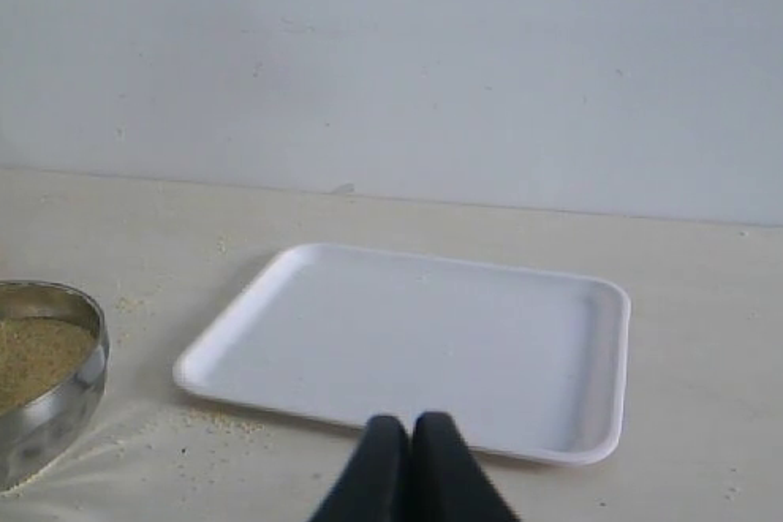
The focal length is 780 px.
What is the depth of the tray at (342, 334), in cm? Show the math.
Real size ≈ 26.6 cm
Edges: (215, 319), (625, 378)
Apparent size = √((625 − 215)² + (378 − 319)²) = 414 px
Depth = focal length × real size / apparent size = 780 × 26.6 / 414 = 50.1 cm
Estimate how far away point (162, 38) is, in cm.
69.5
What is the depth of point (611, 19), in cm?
59.8
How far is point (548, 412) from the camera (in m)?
0.450
